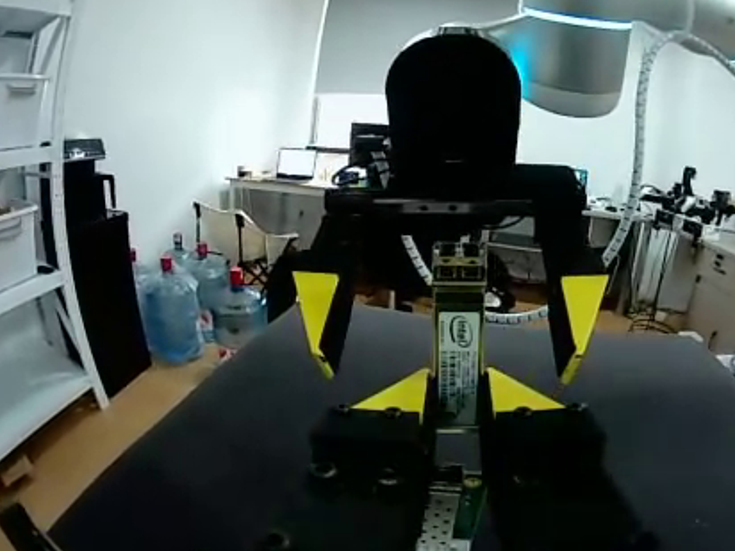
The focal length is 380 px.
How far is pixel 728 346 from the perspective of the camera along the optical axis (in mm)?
1189

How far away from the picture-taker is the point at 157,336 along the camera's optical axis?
5.279ft

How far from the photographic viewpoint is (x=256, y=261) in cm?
214.7

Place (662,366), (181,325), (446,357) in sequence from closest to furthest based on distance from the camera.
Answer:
(446,357), (662,366), (181,325)

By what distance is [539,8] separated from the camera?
0.218 m

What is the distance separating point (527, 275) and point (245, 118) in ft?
8.042

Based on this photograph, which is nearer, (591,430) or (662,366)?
(591,430)

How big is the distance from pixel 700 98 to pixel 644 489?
3222mm

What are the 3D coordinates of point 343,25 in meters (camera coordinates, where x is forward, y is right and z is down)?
(2.696, -0.319, -2.086)

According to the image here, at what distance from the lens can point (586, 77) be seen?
0.231m

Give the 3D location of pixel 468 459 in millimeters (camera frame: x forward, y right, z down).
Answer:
(304, 81, 169)

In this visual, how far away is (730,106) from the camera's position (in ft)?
5.587

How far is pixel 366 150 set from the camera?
2581mm

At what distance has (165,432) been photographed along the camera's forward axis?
0.308 meters

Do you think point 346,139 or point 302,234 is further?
point 302,234

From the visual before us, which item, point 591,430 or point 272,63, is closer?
point 591,430

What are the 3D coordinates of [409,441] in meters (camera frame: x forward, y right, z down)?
(0.082, 0.008, 0.039)

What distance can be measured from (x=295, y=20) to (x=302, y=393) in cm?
337.6

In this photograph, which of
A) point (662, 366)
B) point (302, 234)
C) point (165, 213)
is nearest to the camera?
point (662, 366)

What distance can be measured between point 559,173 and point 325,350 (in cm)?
13.9

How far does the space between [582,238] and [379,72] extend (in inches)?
120.02

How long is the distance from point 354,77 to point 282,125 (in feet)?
2.497

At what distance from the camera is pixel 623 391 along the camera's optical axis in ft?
1.194
